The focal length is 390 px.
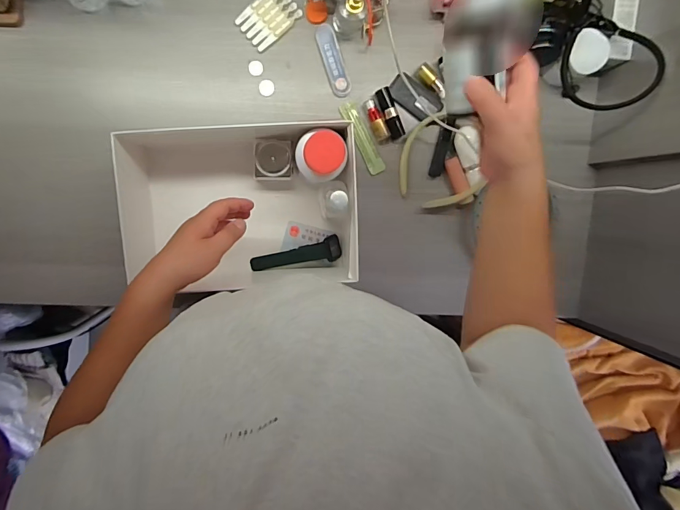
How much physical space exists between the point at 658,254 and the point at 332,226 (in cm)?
47.2

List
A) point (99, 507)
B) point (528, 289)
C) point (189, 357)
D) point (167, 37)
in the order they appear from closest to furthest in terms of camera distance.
point (99, 507), point (189, 357), point (528, 289), point (167, 37)

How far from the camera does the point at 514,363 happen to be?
14.62 inches

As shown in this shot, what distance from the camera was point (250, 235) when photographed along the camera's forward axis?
599 mm

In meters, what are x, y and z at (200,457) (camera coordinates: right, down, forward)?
(-0.089, 0.128, 0.239)

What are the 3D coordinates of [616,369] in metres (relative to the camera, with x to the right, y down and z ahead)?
(0.545, 0.229, 0.848)

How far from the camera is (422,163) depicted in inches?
24.35

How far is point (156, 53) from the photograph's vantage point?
21.51 inches

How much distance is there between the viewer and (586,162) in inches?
26.48

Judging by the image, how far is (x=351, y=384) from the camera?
0.278 metres

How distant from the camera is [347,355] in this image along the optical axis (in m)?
0.296

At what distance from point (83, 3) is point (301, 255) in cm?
46.6

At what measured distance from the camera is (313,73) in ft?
1.885

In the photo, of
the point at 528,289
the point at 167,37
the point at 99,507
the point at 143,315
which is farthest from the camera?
the point at 167,37

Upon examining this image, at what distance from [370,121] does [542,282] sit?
32.4 centimetres

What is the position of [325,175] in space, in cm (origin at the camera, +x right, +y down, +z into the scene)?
(-2.1, -10.2, 50.1)

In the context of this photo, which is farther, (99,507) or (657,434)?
(657,434)

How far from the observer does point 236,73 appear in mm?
561

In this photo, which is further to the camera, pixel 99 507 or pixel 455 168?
pixel 455 168

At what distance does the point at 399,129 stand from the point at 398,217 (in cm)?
13.2

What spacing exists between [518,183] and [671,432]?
0.835 meters

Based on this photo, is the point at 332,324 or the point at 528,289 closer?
the point at 332,324

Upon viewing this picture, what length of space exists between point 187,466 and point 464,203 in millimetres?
518
